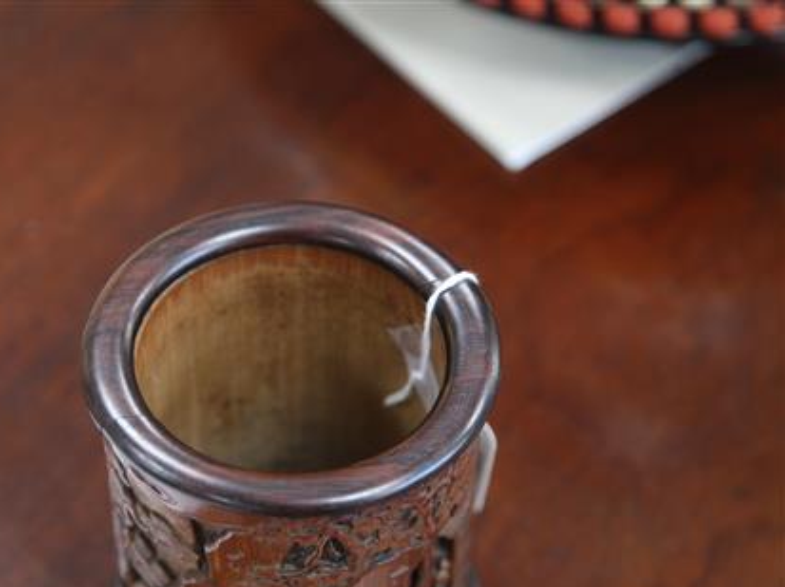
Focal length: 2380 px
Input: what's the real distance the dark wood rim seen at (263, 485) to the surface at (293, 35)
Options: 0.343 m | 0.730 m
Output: 0.343 m
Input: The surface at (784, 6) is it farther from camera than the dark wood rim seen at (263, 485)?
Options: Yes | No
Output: Yes
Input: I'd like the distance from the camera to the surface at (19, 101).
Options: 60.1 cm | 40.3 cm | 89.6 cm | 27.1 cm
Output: 89.6 cm
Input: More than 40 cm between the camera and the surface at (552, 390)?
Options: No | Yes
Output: Yes
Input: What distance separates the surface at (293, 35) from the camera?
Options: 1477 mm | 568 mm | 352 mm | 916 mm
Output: 916 mm
